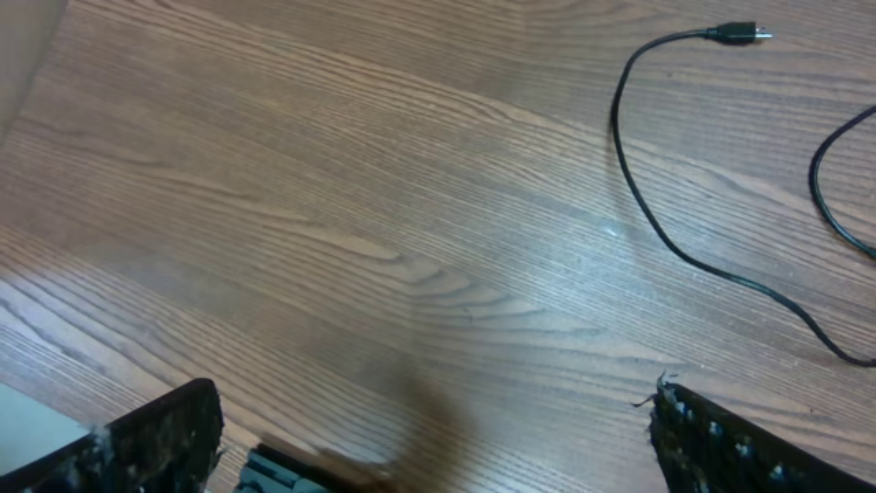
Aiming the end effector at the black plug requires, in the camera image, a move up.
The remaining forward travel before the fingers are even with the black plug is 349 mm.
